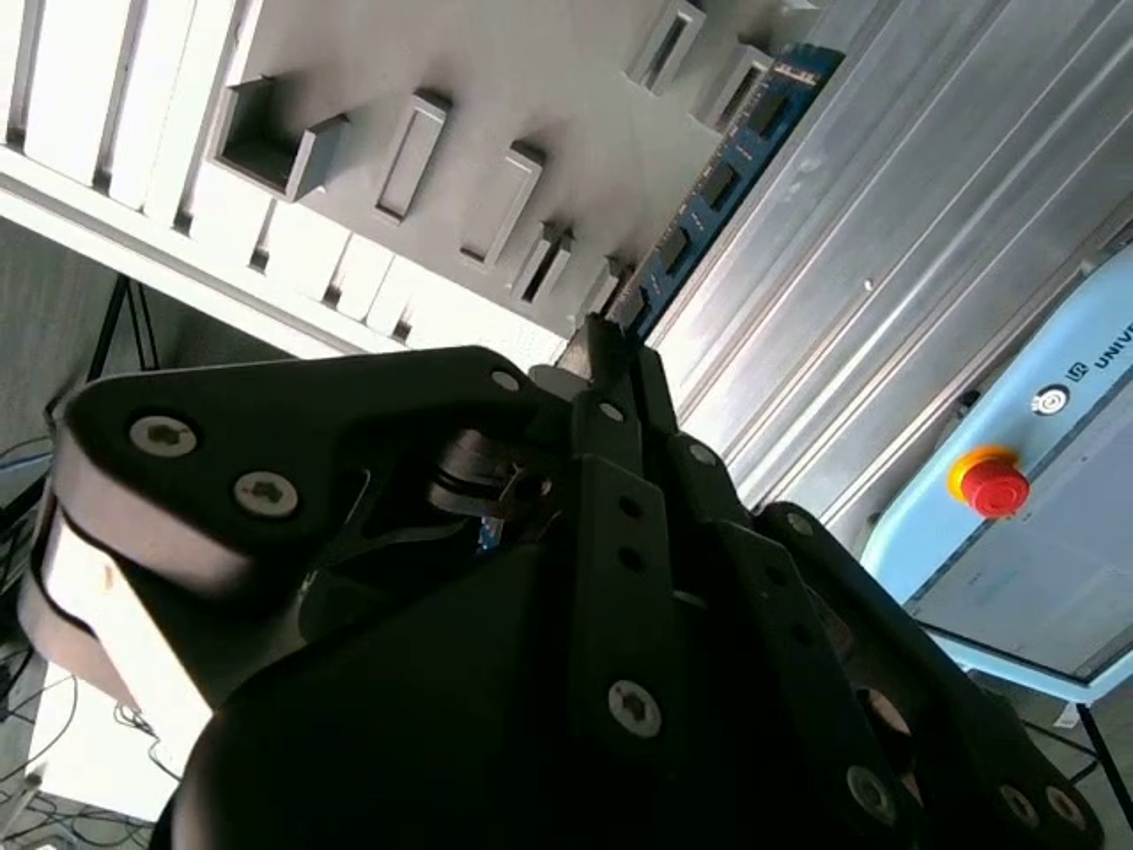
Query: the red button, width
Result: About 3.1 centimetres.
